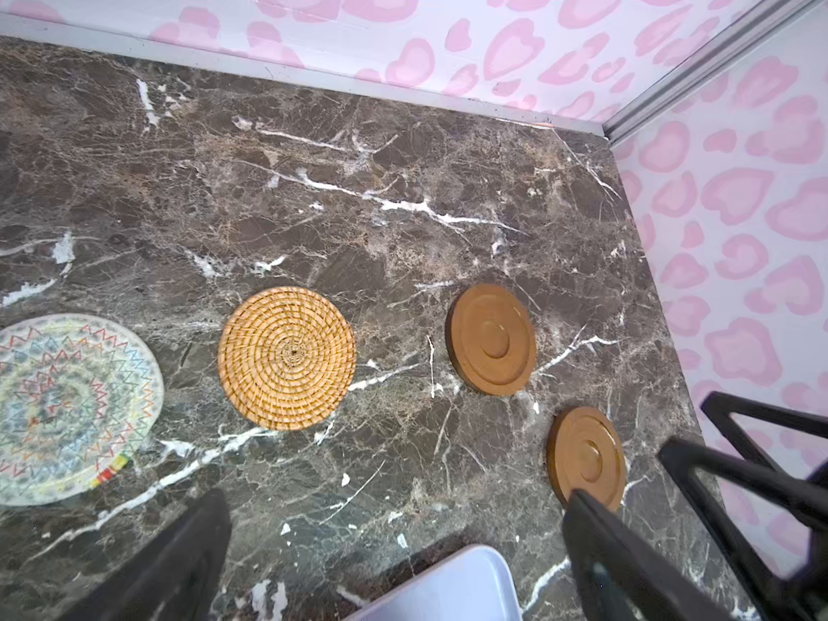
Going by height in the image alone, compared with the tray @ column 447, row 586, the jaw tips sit higher.
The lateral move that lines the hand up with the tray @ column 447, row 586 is 2 inches right.
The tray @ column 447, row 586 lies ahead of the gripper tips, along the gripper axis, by 4 inches.
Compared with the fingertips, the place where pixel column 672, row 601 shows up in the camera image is lower.
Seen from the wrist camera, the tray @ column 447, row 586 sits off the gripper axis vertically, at 9 inches down.
